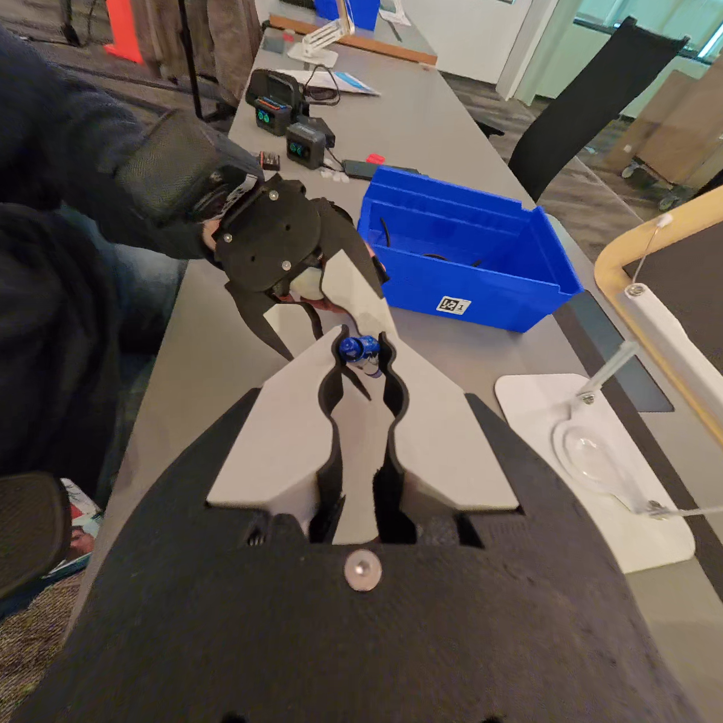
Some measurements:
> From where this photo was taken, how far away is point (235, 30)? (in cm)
139.0 centimeters.
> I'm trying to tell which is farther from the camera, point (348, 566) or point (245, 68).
Point (245, 68).
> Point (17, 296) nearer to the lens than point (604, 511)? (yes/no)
Yes.
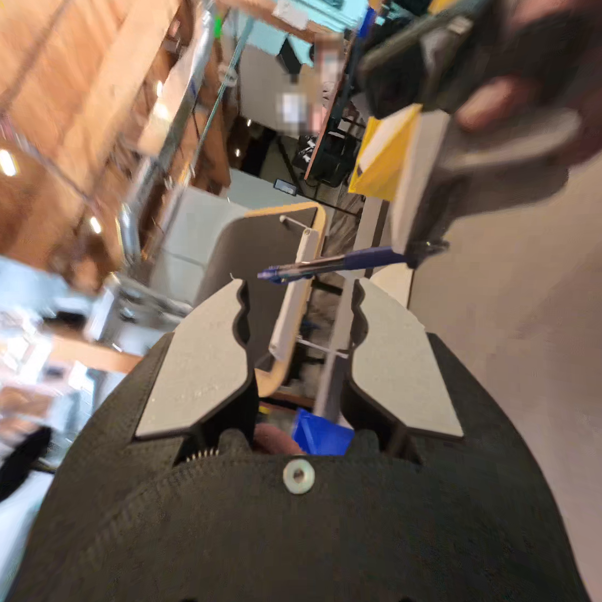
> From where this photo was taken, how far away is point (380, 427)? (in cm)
6.5 centimeters.
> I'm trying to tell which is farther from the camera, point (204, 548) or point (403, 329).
Point (403, 329).
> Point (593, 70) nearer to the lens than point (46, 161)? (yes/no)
Yes.
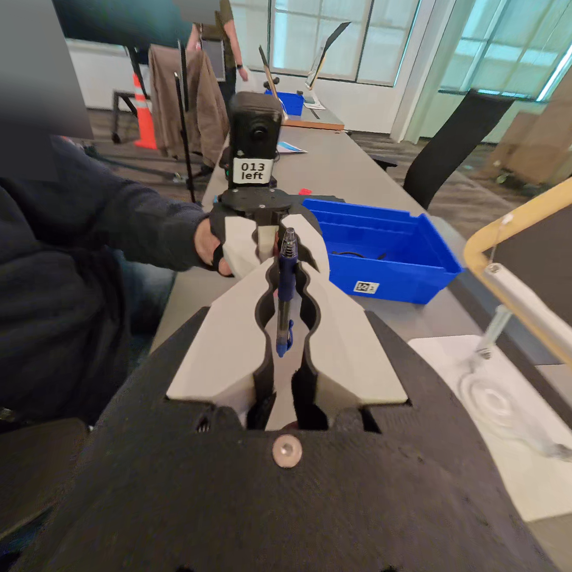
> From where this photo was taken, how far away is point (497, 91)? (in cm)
429.3 centimeters.
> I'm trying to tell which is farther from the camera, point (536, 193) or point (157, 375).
Point (536, 193).
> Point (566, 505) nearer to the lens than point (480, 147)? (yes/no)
Yes.
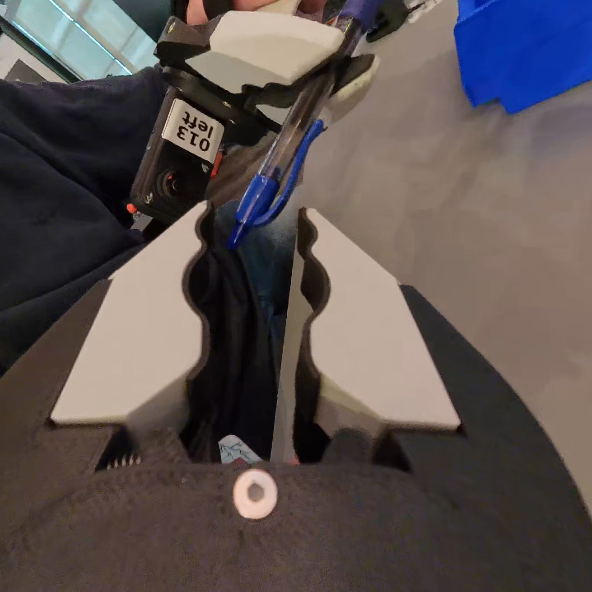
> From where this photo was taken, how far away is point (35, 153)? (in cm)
31.8 centimeters.
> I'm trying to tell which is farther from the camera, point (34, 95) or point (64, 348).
Point (34, 95).
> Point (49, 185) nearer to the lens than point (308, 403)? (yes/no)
No.
